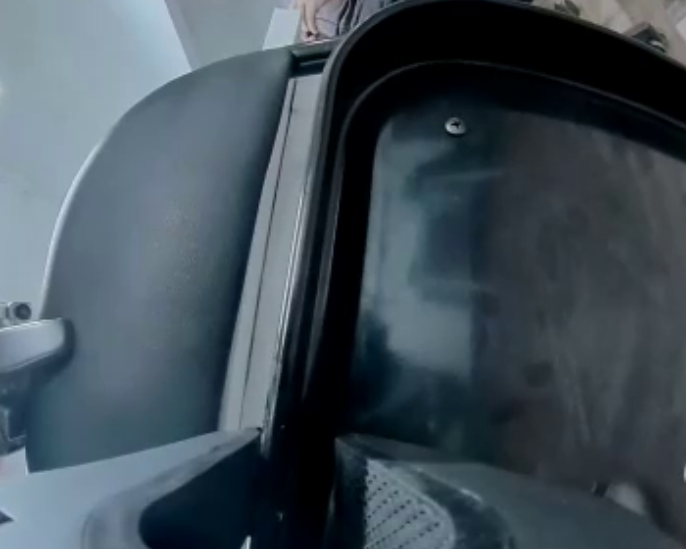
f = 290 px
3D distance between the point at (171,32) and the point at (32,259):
2.6 metres
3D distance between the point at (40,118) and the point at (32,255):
1.4 metres
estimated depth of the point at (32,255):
2.1 metres
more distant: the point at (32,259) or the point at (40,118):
the point at (32,259)
